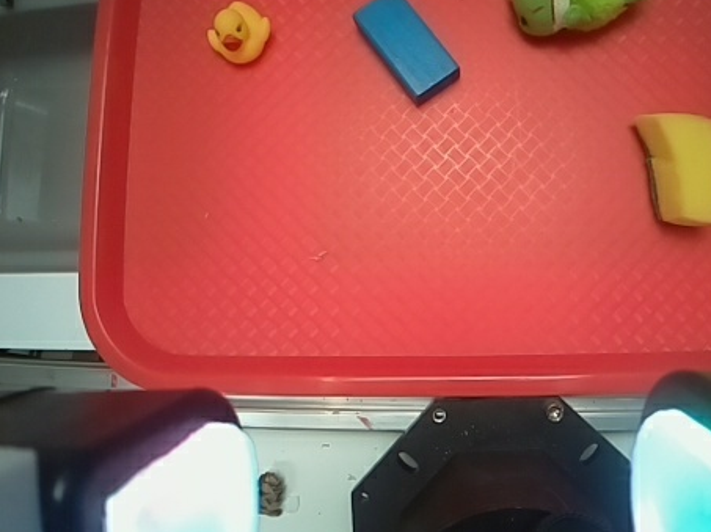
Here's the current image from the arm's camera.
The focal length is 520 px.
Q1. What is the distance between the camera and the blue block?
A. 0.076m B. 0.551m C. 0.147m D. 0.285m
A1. D

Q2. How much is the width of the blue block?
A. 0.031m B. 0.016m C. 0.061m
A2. A

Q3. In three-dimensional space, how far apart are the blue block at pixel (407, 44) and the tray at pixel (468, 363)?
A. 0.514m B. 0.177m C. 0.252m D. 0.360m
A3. B

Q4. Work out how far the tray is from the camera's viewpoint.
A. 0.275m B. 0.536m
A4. A

